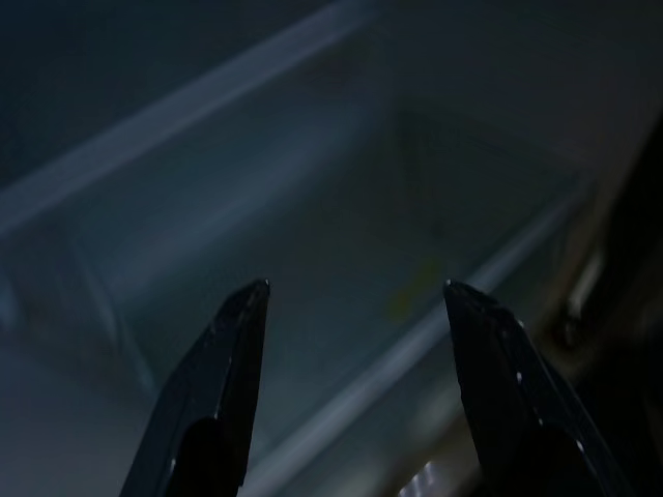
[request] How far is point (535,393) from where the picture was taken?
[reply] 6.9cm.
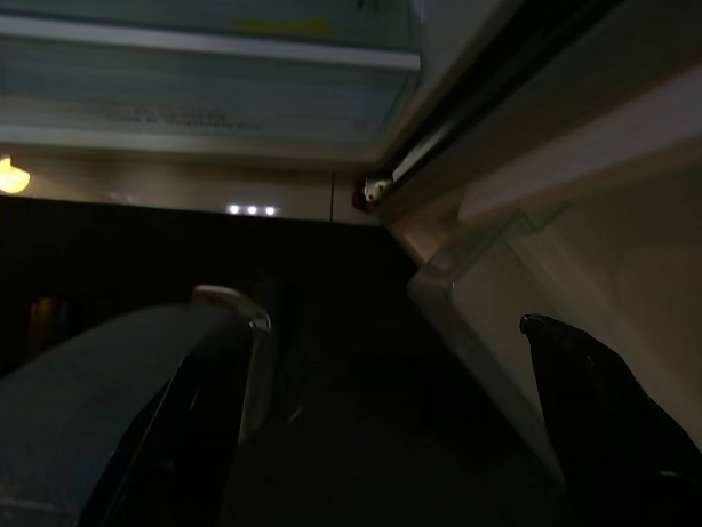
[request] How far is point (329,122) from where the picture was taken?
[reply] 52.1cm.
